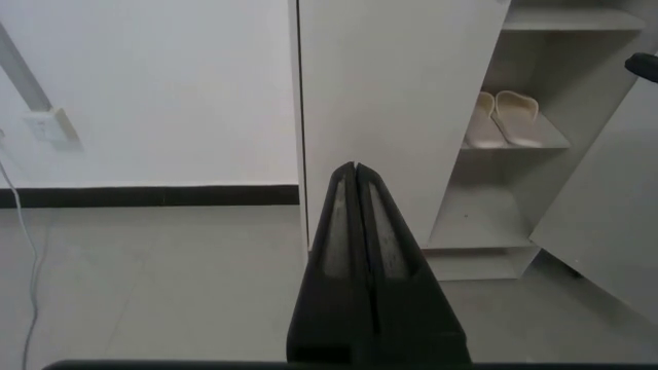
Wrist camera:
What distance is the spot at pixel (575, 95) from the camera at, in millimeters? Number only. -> 538
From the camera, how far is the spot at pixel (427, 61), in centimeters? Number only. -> 38.1
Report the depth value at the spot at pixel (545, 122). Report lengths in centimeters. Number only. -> 59.1
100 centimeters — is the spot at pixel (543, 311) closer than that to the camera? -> yep
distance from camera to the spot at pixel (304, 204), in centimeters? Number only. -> 51.6
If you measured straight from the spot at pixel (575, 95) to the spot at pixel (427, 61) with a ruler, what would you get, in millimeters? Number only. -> 326
